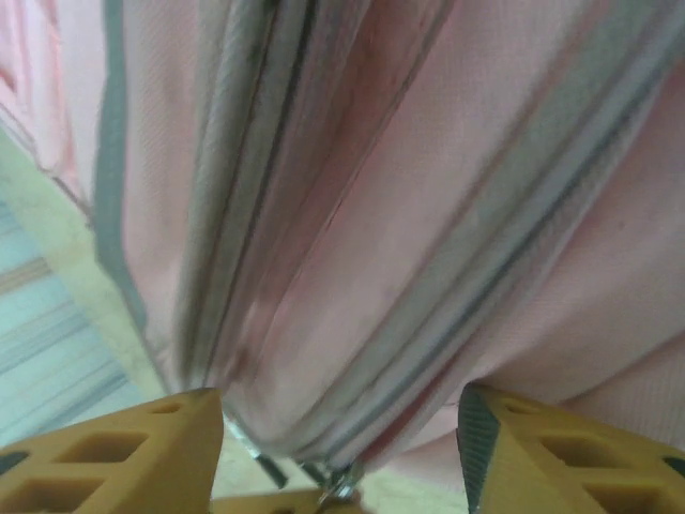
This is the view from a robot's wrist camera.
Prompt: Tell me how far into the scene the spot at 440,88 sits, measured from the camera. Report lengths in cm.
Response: 6.2 centimeters.

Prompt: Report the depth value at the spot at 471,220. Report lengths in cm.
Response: 6.5 centimeters.

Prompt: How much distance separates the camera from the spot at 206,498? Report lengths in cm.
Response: 8.5 centimeters.

